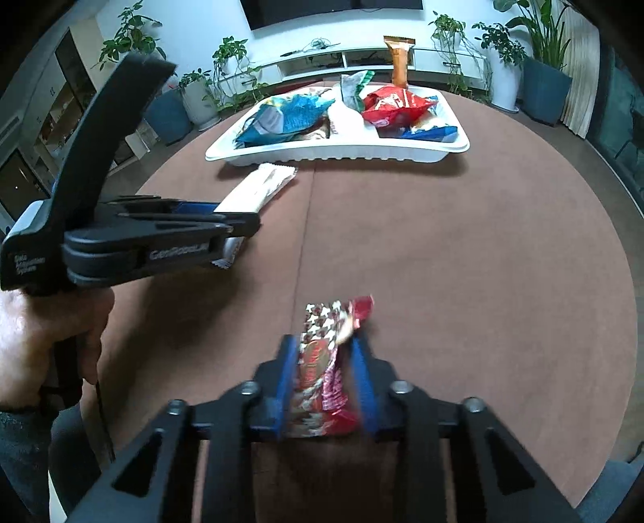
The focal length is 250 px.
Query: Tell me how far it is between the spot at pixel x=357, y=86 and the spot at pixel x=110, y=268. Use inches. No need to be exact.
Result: about 10 inches
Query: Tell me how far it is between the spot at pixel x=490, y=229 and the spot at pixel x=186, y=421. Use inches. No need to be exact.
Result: about 8 inches
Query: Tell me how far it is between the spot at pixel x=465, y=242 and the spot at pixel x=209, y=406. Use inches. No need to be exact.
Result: about 7 inches
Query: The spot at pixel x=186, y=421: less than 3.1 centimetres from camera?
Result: no
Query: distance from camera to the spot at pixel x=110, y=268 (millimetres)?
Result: about 68 millimetres
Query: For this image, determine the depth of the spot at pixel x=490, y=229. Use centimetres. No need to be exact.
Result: about 15 centimetres
